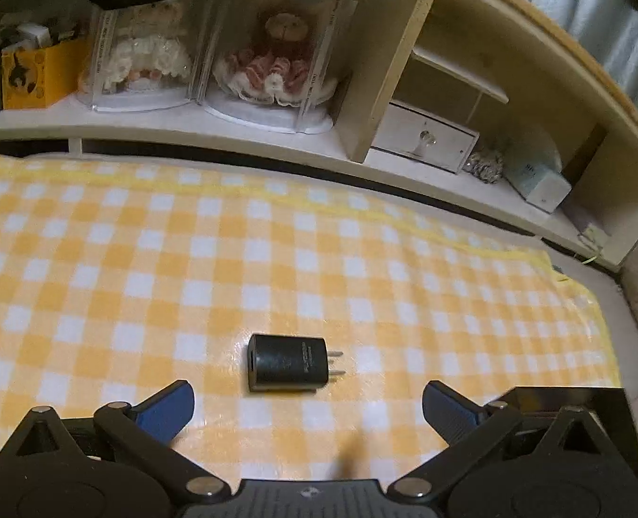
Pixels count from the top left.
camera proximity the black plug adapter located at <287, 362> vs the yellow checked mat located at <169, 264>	The black plug adapter
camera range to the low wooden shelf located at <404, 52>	316 mm
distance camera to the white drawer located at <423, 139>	453 mm
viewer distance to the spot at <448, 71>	360 mm
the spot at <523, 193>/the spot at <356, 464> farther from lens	The spot at <523, 193>
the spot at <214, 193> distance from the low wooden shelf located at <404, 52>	242 mm
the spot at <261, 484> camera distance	57 mm
